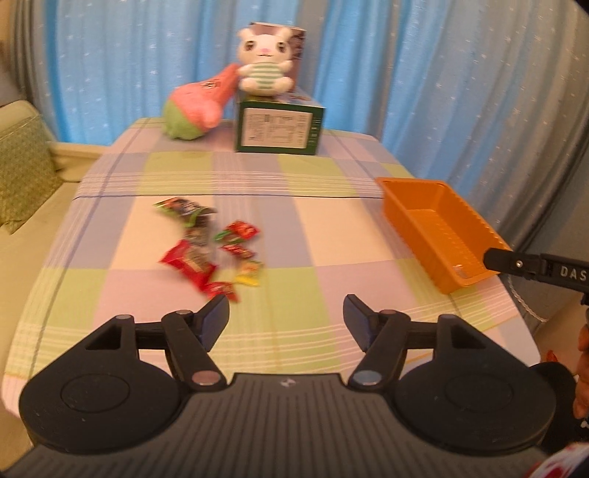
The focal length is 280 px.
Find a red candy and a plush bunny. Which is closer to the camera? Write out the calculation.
Red candy: at (246, 231), depth ≈ 40.8 cm
Plush bunny: at (264, 55), depth ≈ 52.3 cm
Comparison: 40.8 < 52.3
Closer: red candy
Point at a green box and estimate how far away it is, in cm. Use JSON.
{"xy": [283, 123], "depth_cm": 60.0}
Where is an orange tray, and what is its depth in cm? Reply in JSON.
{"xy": [446, 234], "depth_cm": 51.5}
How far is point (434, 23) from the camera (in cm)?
62.7
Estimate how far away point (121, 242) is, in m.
0.362
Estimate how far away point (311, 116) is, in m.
0.602
